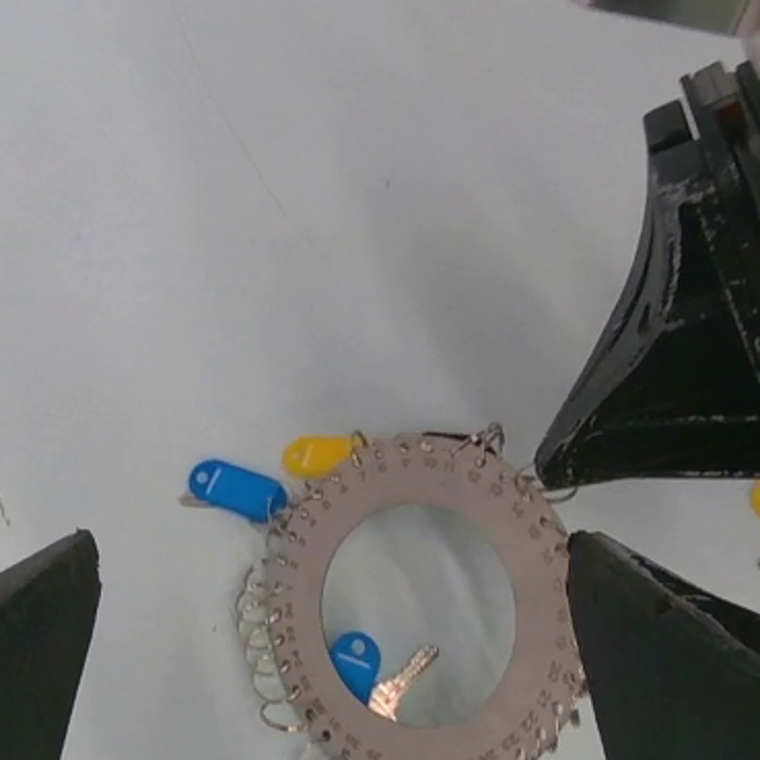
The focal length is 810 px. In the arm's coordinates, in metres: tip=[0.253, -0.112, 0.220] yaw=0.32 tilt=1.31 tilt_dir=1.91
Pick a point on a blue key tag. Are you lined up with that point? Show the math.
Blue key tag: at (357, 655)
Where the gripper would land, going straight down: (365, 703)
Offset right in the image ≈ -0.004 m
Offset up in the image ≈ 0.020 m
Image right, in the arm's axes = (cos(yaw), sin(yaw)) = (cos(0.32), sin(0.32)) = (0.949, 0.315)
Image up, in the arm's axes = (-sin(yaw), cos(yaw)) = (-0.315, 0.949)
Move = offset right × image right + offset up × image up = -0.004 × (0.949, 0.315) + 0.020 × (-0.315, 0.949) = (-0.010, 0.018) m
Goal = tip + move = (0.253, -0.112) + (-0.010, 0.018) = (0.243, -0.094) m
Distance to move = √((-0.010)² + 0.018²) = 0.021 m
Lined up (within 0.02 m)? 0.021 ≥ 0.02, so no
